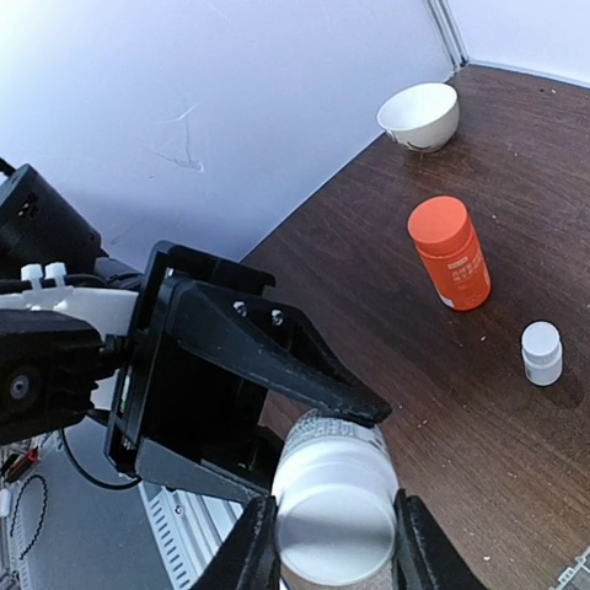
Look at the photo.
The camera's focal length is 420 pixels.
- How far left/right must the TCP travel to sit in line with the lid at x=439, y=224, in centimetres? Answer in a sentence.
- The lateral offset of the lid at x=439, y=224 from the gripper fingertips is 8.7 centimetres right.
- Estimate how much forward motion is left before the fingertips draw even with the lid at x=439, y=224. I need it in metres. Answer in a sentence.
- For the fingertips to be even with the lid at x=439, y=224, the arm must advance 0.260 metres.
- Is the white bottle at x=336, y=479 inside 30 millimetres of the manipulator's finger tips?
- Yes
